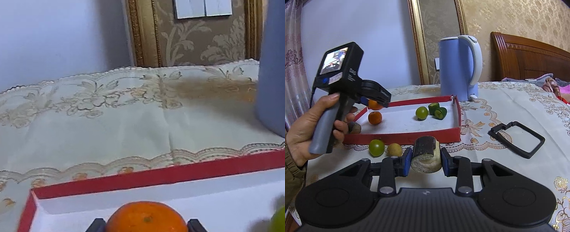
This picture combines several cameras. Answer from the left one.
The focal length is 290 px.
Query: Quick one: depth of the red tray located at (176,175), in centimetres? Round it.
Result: roughly 25 centimetres
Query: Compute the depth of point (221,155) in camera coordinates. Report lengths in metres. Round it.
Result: roughly 0.31 metres
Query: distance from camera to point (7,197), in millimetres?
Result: roughly 293 millimetres
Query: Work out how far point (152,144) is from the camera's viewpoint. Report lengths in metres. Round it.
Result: roughly 0.35 metres
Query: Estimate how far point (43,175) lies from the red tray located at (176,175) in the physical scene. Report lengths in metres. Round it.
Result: roughly 0.16 metres
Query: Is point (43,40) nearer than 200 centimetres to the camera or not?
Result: yes
